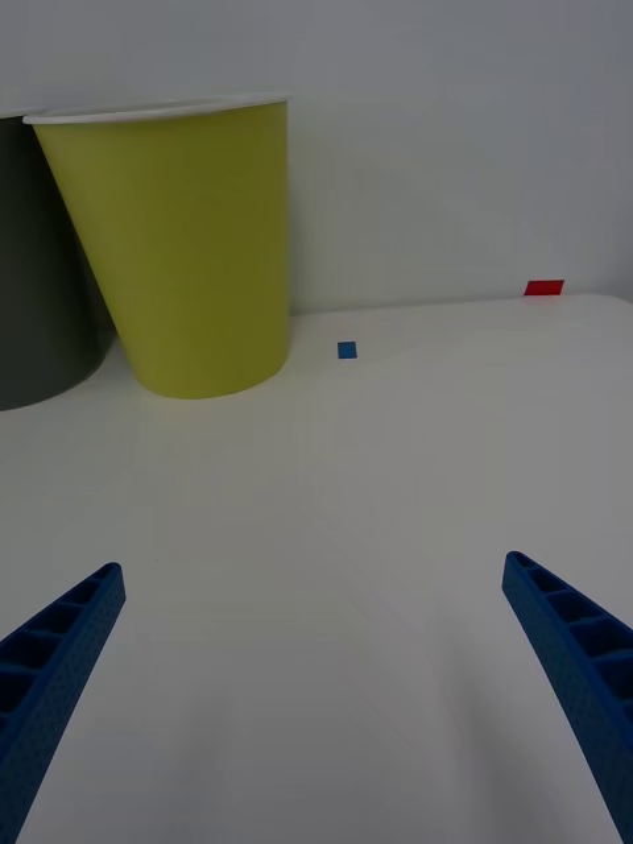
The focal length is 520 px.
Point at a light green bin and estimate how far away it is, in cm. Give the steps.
Pixel: (185, 244)
Opposite edges: (155, 111), (177, 398)
Size in pixels = √((177 − 155)² + (398 − 111)²) = 288 px
True size ≈ 23.4 cm
Distance = focal length × true size / size in pixels = 520 × 23.4 / 288 = 42.2 cm
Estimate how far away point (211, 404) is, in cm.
47.0
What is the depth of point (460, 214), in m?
0.55
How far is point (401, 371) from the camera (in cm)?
48.4
